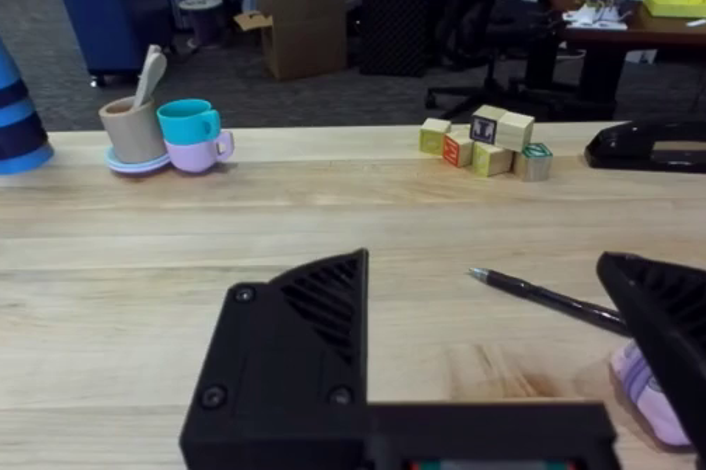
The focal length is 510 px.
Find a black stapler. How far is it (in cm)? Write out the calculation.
Position in the image: (699, 146)
Edge pixels: (679, 121), (679, 171)
Apparent size = 171 - 121 = 50 px
True size ≈ 5.5 cm
Distance from the camera = focal length * true size / apparent size = 510 * 5.5 / 50 = 56.1 cm
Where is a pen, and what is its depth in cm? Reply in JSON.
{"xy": [590, 313], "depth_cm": 38.5}
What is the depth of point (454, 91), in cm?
277.7
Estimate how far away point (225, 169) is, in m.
0.579
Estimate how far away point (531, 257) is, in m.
0.448
